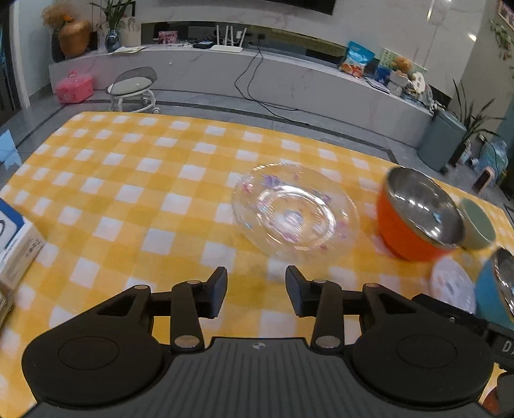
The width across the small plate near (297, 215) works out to 156 millimetres.
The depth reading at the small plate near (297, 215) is 272 millimetres.
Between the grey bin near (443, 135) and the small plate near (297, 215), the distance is 1556 millimetres.
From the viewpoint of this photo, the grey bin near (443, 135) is 1158 millimetres away.
